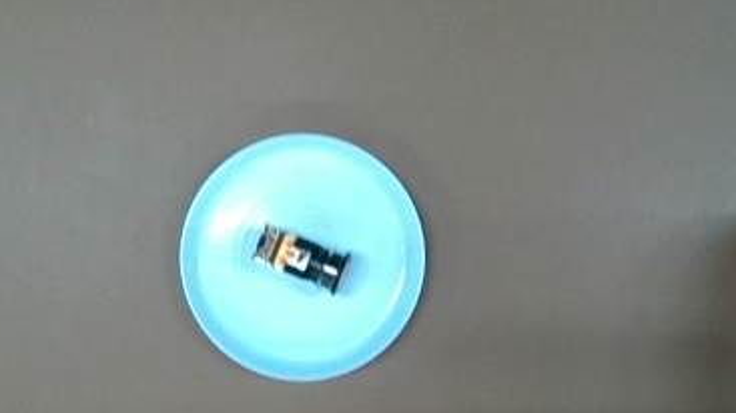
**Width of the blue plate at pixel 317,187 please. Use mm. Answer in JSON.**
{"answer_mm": 186}

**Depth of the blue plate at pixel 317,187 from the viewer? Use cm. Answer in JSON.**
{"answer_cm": 60.0}

